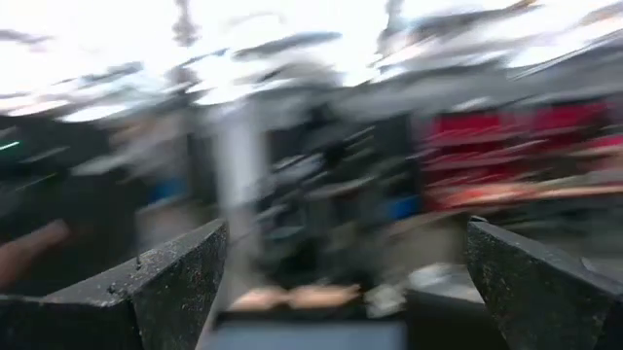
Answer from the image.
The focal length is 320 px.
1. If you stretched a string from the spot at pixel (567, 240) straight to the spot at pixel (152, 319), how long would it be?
3.76m
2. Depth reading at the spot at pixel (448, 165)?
3.51m
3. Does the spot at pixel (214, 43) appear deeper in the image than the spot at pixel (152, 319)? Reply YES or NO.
YES
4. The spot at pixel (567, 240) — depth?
2.90m
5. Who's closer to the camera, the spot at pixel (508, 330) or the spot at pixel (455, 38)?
The spot at pixel (508, 330)
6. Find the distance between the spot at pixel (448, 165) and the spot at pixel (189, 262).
3.77m
